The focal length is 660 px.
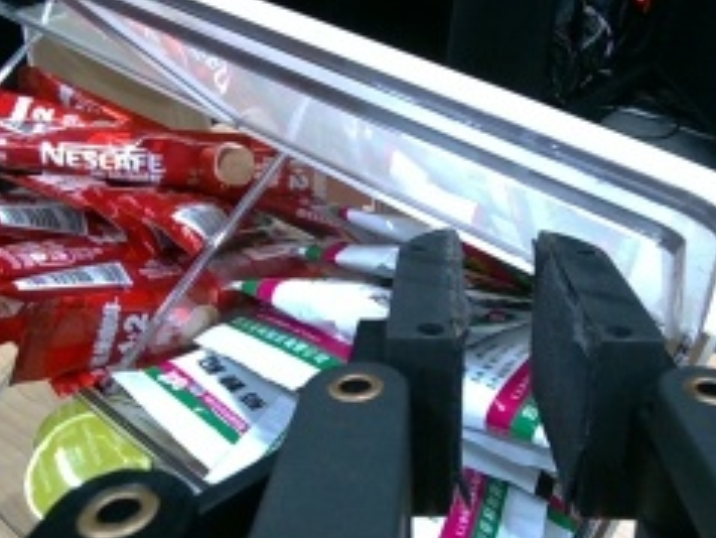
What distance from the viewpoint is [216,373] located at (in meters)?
0.20

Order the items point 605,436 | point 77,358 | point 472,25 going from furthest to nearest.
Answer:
1. point 472,25
2. point 77,358
3. point 605,436

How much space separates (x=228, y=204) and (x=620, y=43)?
1.80m

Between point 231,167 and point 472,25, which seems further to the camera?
point 472,25

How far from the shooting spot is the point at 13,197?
0.776 ft

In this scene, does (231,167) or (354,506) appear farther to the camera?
(231,167)

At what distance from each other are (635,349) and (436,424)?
25 millimetres

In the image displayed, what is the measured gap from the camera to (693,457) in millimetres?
60

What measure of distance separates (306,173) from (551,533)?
0.14 meters

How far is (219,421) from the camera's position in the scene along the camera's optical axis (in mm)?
185

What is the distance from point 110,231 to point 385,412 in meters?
0.19

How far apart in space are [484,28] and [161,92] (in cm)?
109.8

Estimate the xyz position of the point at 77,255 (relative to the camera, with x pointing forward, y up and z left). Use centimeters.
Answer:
(21.3, 0.4, 8.5)

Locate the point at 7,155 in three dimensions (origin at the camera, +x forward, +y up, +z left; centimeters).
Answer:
(23.5, 3.8, 11.6)

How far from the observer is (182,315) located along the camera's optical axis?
0.20 m

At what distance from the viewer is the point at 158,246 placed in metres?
0.21

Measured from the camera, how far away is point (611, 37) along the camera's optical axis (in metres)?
1.71

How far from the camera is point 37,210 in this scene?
8.78 inches

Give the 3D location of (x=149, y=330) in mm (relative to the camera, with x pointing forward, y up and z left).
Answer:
(197, -18, 59)

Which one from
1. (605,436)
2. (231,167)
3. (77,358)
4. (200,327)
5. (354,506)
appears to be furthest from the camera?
(231,167)

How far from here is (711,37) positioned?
156.4cm

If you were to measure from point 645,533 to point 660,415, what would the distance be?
1.7cm

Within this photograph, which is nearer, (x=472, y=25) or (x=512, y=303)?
(x=512, y=303)
